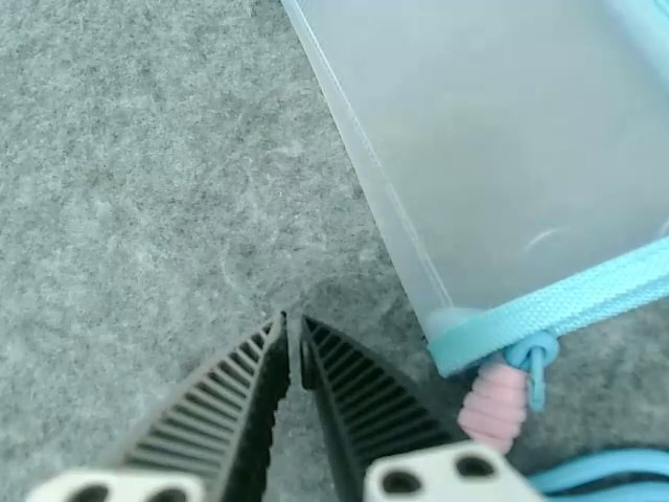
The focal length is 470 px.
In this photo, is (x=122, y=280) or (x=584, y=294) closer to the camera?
(x=584, y=294)

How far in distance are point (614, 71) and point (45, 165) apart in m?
0.209

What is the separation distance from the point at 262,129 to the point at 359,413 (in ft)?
0.379

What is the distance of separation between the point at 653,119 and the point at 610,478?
10.7 cm

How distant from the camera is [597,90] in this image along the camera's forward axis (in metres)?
0.153

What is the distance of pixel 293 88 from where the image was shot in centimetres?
17.6

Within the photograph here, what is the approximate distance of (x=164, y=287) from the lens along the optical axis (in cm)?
16.3

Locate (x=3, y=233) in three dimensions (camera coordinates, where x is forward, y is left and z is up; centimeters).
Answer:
(18.1, 12.7, 1.0)

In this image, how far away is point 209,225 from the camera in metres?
0.166

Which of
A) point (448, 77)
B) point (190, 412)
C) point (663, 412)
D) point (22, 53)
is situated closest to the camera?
point (190, 412)

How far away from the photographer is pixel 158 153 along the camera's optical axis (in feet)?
0.586

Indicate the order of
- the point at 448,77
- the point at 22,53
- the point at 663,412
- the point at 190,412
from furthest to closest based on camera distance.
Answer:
the point at 22,53 > the point at 448,77 > the point at 663,412 > the point at 190,412

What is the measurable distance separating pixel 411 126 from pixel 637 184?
0.072 metres

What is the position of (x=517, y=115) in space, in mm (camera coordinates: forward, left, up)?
(156, -60, 47)

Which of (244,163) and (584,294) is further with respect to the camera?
(244,163)

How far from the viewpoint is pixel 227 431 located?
0.090 metres

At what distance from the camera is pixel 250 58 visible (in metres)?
0.183

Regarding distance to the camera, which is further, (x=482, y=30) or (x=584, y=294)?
(x=482, y=30)

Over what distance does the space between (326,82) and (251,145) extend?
3.6 centimetres

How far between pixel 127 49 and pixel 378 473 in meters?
0.195

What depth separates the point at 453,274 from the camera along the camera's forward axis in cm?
14.6

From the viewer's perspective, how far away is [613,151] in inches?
5.79

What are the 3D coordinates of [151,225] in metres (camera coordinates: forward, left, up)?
(0.170, 0.066, 0.012)
